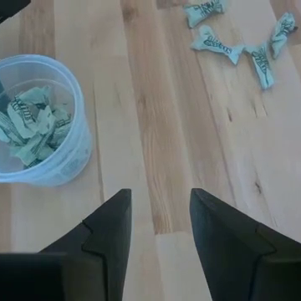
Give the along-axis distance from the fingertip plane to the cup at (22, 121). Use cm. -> 13.0
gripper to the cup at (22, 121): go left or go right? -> left
